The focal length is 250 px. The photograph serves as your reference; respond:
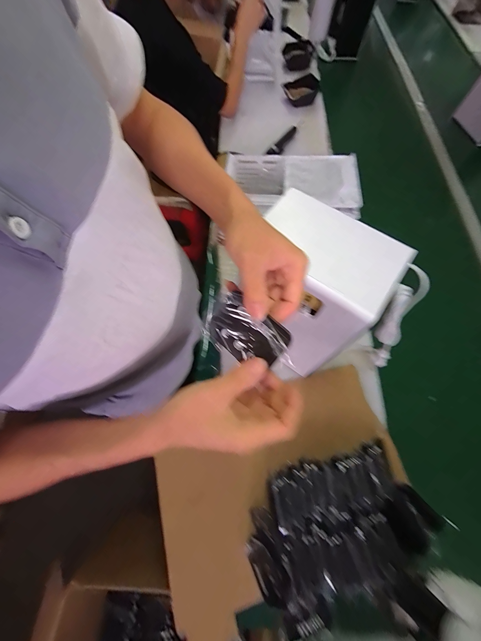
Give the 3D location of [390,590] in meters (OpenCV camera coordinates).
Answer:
(0.254, 0.456, 0.426)

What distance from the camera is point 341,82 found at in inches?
55.38

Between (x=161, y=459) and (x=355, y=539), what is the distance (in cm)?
38.6

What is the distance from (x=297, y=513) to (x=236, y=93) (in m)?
1.33

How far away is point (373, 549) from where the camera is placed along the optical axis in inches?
17.25

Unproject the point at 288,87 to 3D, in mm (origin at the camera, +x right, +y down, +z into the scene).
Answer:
(209, -1012, 1095)

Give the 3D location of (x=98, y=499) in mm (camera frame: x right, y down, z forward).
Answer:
(-352, 445, 625)

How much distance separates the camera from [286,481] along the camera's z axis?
490 mm

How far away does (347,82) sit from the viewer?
1390 millimetres

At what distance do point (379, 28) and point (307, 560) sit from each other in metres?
2.50

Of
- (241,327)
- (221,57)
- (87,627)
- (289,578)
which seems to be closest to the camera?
(241,327)

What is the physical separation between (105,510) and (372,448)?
63.8 cm

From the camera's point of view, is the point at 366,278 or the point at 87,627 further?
the point at 87,627

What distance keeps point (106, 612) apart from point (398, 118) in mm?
2123

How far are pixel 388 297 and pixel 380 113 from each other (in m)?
1.43

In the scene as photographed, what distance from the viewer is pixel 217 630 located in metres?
0.43

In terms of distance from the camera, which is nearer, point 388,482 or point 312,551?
point 312,551

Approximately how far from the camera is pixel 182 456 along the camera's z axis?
53.8 centimetres

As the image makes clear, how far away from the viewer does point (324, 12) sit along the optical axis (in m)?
1.12

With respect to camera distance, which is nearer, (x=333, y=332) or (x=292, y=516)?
(x=333, y=332)

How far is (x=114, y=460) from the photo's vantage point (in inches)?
9.68

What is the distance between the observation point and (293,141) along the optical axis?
0.96 meters

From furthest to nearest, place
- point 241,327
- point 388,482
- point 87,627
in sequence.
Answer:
point 87,627, point 388,482, point 241,327
